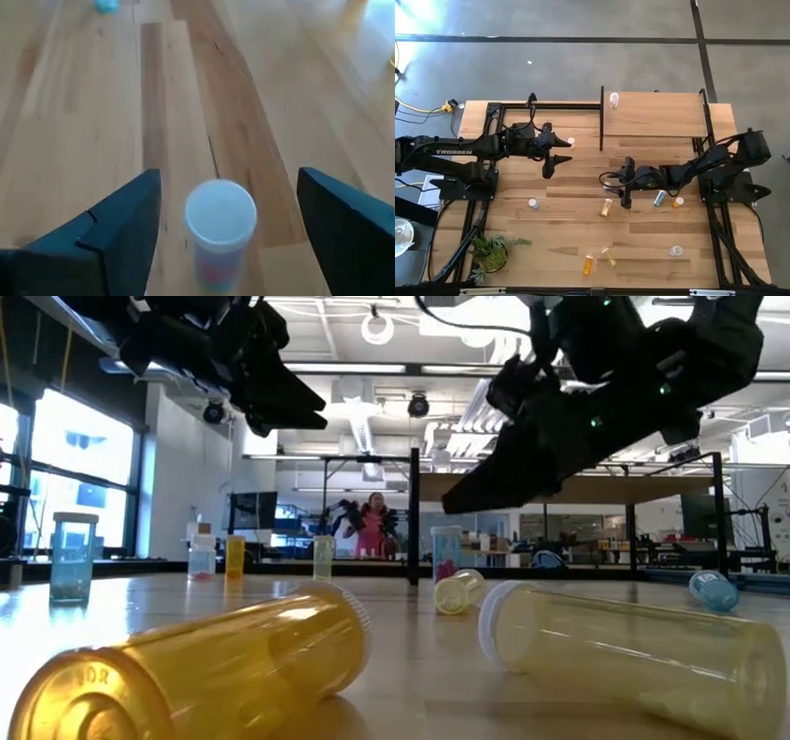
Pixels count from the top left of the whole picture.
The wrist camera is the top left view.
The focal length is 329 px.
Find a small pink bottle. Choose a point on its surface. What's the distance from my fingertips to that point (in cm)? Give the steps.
Where the fingertips would meet: pixel (235, 179), depth: about 10.9 cm
Small pink bottle: pixel (220, 230), depth: about 11.5 cm
Ahead = object depth - fingertip depth = 11.5 - 10.9 = 0.6 cm
Right of the fingertips: about -0.5 cm
Down from the fingertips: about 1.9 cm
Total distance = sqrt(ahead^2 + right^2 + down^2) = sqrt(0.6^2 + (-0.5)^2 + 1.9^2) = 2.1 cm
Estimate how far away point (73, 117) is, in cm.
23.4
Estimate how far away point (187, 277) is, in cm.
16.1
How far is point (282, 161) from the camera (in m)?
0.209
